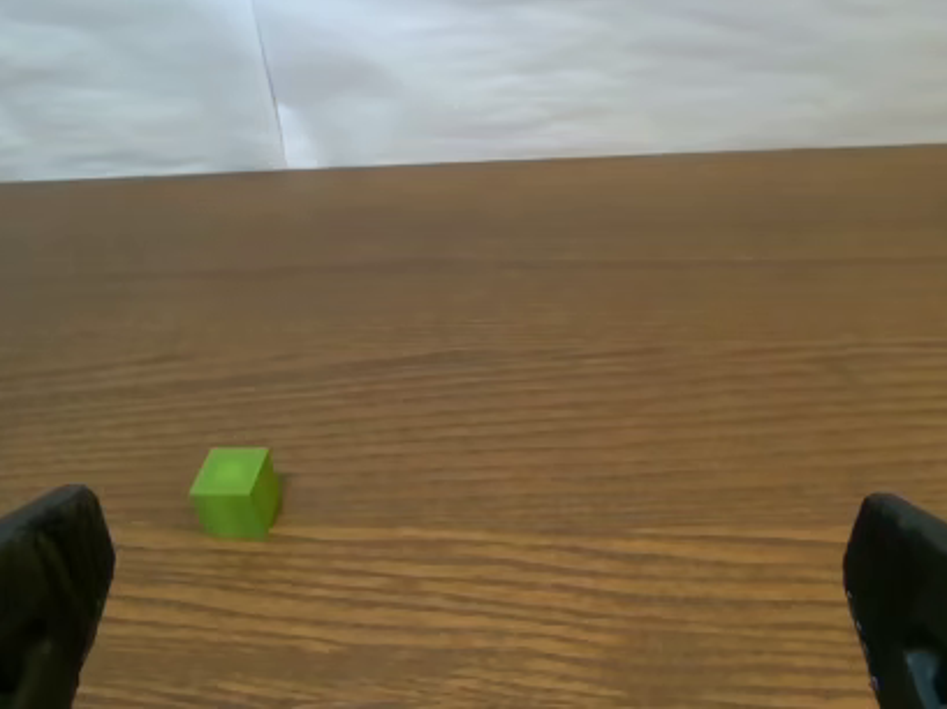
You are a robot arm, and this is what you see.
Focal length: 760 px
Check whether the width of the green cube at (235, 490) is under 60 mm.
yes
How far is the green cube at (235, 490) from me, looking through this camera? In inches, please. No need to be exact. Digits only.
12
